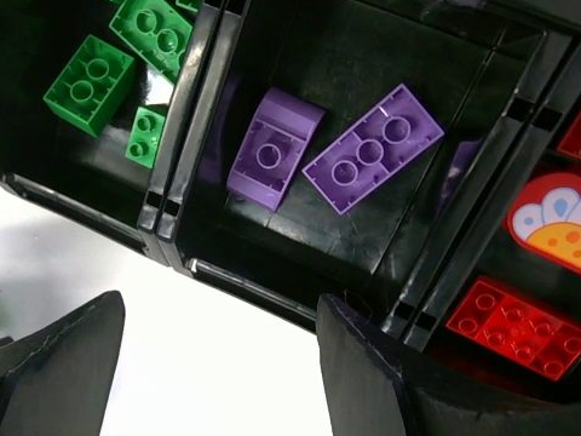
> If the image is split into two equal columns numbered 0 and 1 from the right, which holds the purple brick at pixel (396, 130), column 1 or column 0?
column 0
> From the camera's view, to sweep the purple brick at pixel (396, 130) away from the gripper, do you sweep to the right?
yes
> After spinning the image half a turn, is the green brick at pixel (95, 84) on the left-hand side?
no
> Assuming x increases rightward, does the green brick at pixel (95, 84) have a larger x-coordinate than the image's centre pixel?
no
